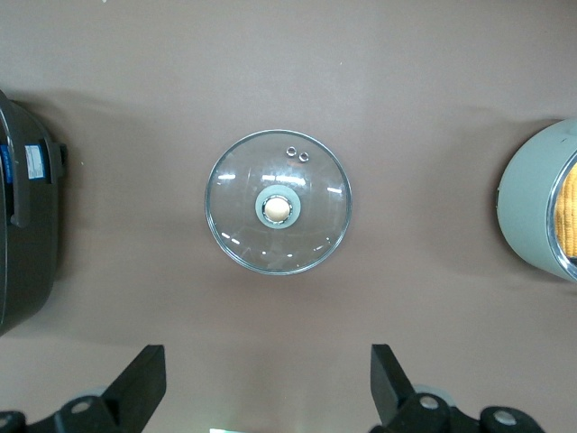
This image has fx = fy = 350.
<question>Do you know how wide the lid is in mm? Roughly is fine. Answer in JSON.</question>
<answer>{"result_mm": 237}</answer>
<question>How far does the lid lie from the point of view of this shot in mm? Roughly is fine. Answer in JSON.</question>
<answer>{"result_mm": 561}</answer>
